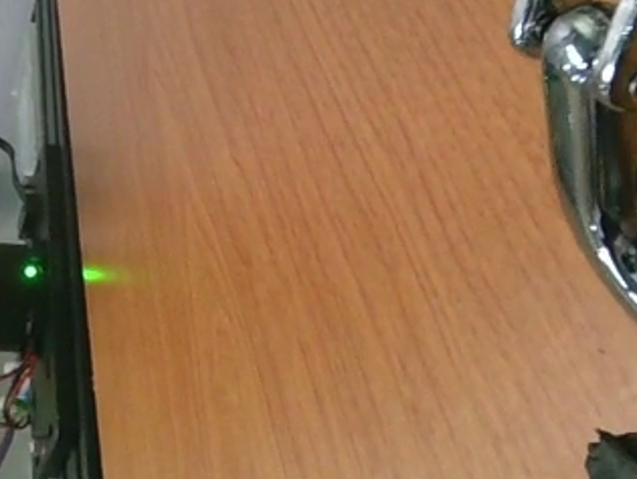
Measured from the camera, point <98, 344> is 13 inches away.
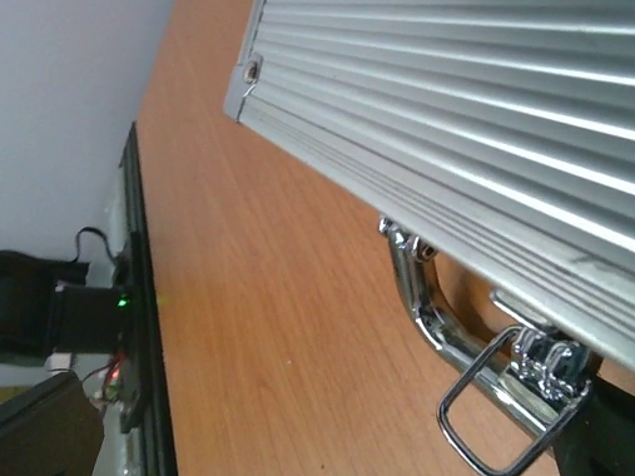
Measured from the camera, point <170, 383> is 14 inches away.
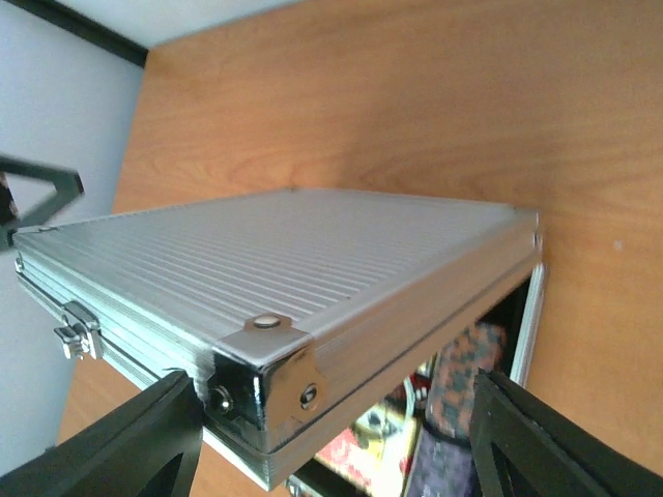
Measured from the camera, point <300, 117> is 17 inches away.
